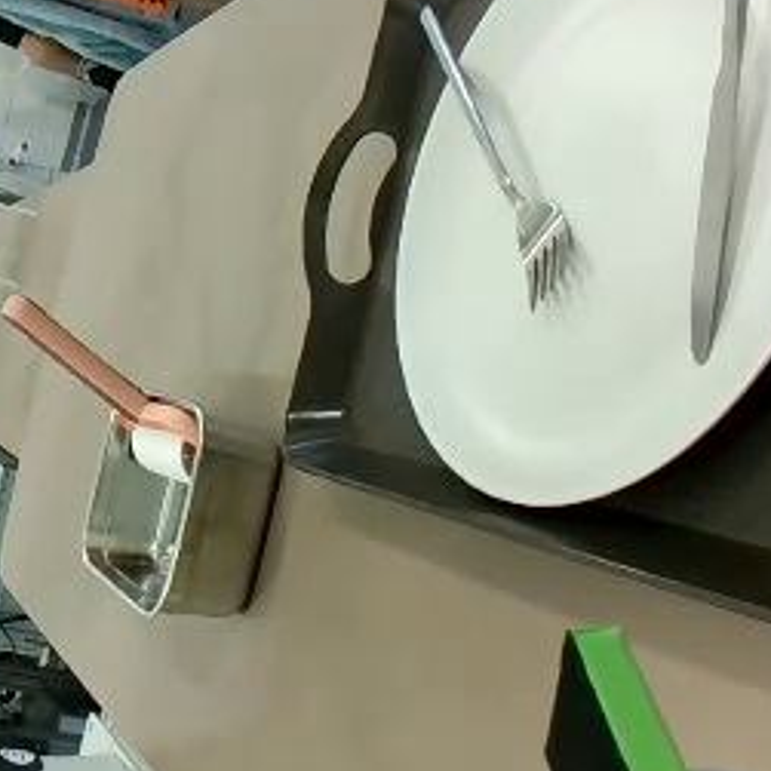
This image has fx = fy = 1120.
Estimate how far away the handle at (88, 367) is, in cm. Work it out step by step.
True size ≈ 11.0 cm
Endpoints: (6, 300), (144, 413)
Size in the image = √((144 − 6)² + (413 − 300)²) = 178 px
Distance = focal length × true size / size in the image = 1120 × 11.0 / 178 = 69.2 cm
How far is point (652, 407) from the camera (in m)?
0.366
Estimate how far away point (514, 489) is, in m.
0.409
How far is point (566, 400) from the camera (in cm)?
41.1
